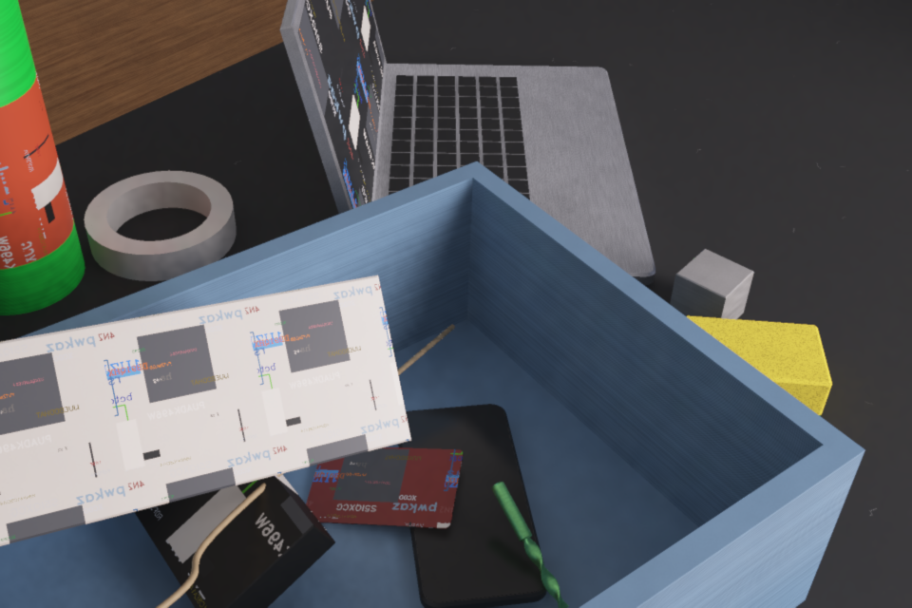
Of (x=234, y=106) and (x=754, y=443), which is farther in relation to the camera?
(x=234, y=106)

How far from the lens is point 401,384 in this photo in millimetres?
693

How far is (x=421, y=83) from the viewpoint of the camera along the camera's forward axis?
0.977 meters

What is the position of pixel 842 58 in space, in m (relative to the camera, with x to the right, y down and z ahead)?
(0.383, -0.244, 1.062)

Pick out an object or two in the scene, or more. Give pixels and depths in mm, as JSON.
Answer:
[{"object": "laptop", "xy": [464, 123], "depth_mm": 924}, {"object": "box", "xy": [242, 546], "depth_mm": 544}]

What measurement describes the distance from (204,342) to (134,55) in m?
2.341

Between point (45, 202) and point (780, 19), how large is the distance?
0.777m

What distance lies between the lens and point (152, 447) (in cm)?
37.2

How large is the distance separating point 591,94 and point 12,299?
52.2cm

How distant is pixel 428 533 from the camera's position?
0.592 metres

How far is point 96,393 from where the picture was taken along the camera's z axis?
36.5 centimetres

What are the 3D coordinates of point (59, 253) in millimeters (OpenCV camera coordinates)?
(-273, -35, 736)

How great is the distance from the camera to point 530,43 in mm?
1071

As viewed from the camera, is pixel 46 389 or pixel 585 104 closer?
pixel 46 389

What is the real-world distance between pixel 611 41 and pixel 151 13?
1940mm

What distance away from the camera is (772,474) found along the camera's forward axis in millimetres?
540

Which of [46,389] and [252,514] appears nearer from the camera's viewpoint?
[46,389]

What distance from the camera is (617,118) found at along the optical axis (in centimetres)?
93.9
